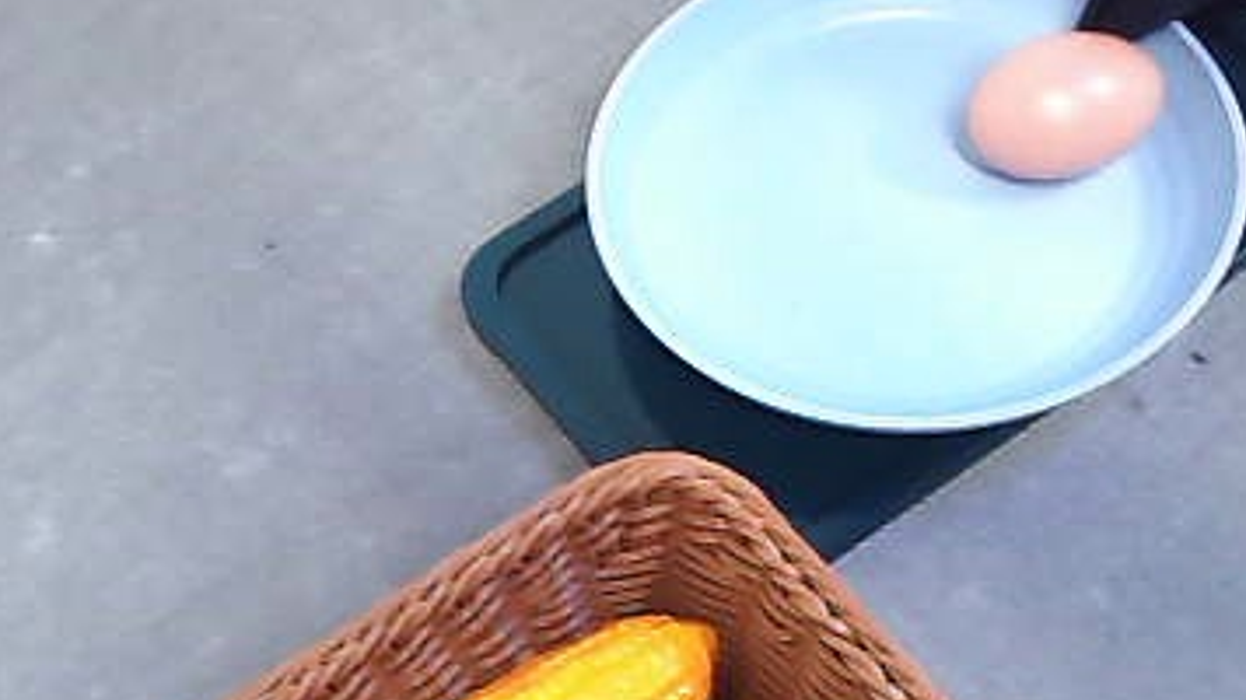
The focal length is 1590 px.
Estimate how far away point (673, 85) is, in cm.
54.8
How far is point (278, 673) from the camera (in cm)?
41.3
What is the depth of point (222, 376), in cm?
55.0
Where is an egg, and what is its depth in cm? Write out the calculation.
Pixel: (1072, 96)
Edge pixels: (971, 106), (1160, 106)
Size in pixels = 1160 - 971 = 189 px
Real size ≈ 5.8 cm
Depth = focal length * real size / size in pixels = 1590 * 5.8 / 189 = 48.8 cm
